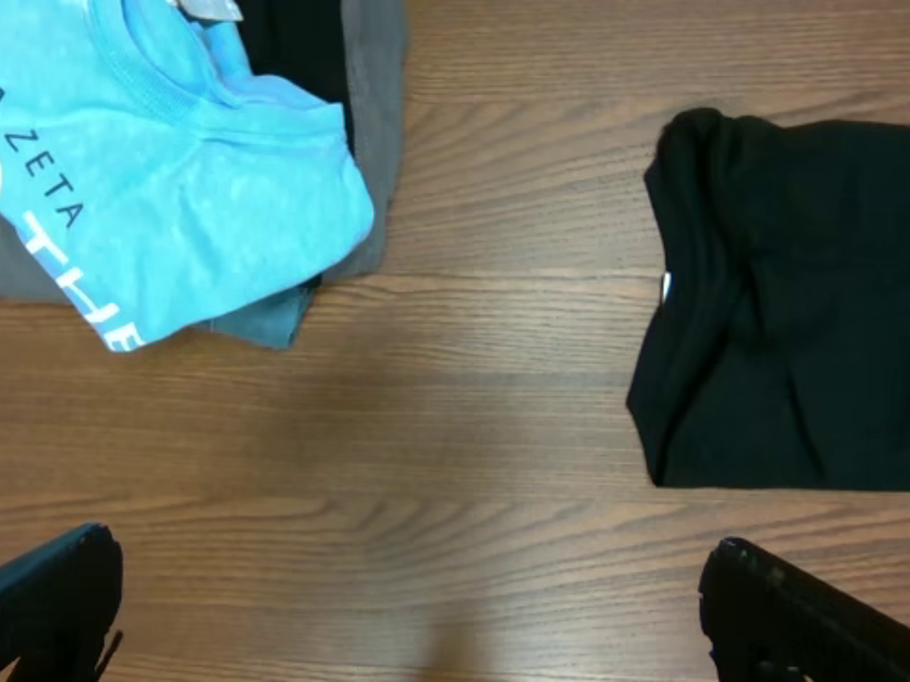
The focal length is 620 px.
<question>For the garment at (x=823, y=379) to come early in a sideways sweep across the picture, which side should the sweep start on, left or right?</question>
<answer>right</answer>
<question>Sorting the image centre and the cloth at (x=175, y=160) by x ascending, which comes first, the object or the centre?</question>
<answer>the object</answer>
